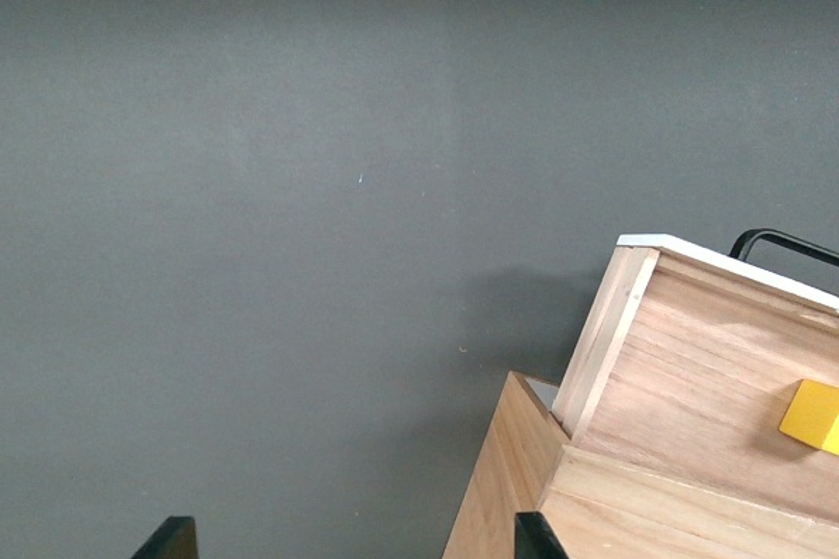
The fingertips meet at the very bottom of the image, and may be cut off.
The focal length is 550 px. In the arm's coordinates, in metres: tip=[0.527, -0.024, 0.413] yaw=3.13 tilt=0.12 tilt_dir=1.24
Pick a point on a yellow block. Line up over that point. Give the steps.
Yellow block: pixel (812, 416)
Going straight down, the gripper lands at: (397, 323)
Gap right in the image ≈ 0.333 m
Gap up in the image ≈ -0.054 m
Image right, in the arm's axes = (cos(yaw), sin(yaw)) = (cos(3.13), sin(3.13)) = (-1.000, 0.012)
Image up, in the arm's axes = (-sin(yaw), cos(yaw)) = (-0.012, -1.000)
Move = gap right × image right + gap up × image up = 0.333 × (-1.000, 0.012) + (-0.054) × (-0.012, -1.000) = (-0.332, 0.058) m
Goal = tip + move = (0.527, -0.024) + (-0.332, 0.058) = (0.195, 0.034) m
Distance to move = √((-0.332)² + 0.058²) = 0.337 m
Already lined up (within 0.02 m)? 0.337 ≥ 0.02, so no
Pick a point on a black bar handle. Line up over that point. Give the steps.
Black bar handle: pixel (746, 240)
Going straight down, the gripper lands at: (397, 323)
Gap right in the image ≈ 0.271 m
Gap up in the image ≈ 0.084 m
Image right, in the arm's axes = (cos(yaw), sin(yaw)) = (cos(3.13), sin(3.13)) = (-1.000, 0.012)
Image up, in the arm's axes = (-sin(yaw), cos(yaw)) = (-0.012, -1.000)
Move = gap right × image right + gap up × image up = 0.271 × (-1.000, 0.012) + 0.084 × (-0.012, -1.000) = (-0.272, -0.081) m
Goal = tip + move = (0.527, -0.024) + (-0.272, -0.081) = (0.255, -0.105) m
Distance to move = √((-0.272)² + (-0.081)²) = 0.284 m
Already lined up (within 0.02 m)? 0.284 ≥ 0.02, so no
